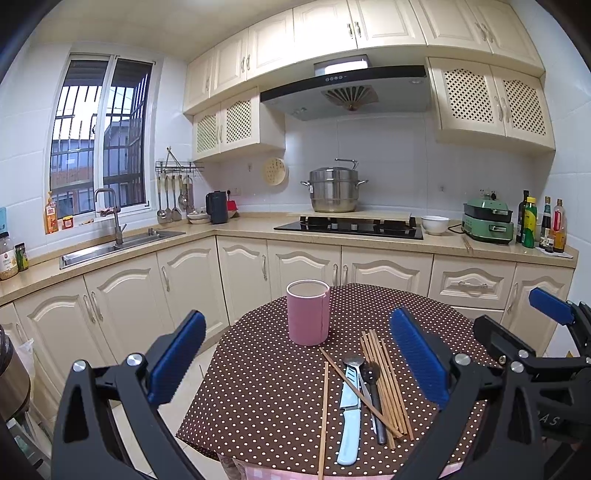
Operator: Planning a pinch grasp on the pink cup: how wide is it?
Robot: Approx. 7.8 centimeters.
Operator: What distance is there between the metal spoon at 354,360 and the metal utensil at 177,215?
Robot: Approx. 175.8 centimeters.
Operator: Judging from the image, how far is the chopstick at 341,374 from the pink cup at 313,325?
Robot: Approx. 10.7 centimeters.
